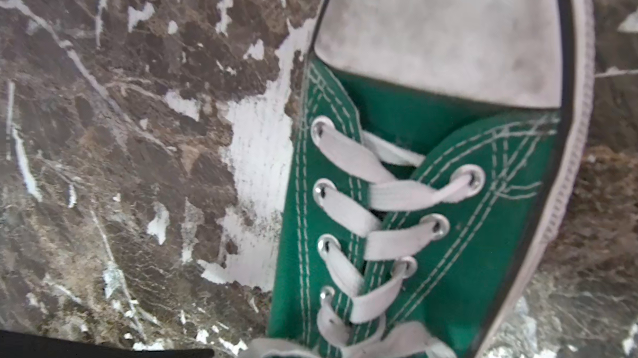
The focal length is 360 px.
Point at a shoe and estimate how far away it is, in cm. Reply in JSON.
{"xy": [440, 139], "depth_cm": 9.9}
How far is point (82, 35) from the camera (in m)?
0.200
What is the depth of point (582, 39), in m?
0.090
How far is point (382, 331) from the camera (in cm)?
11.6
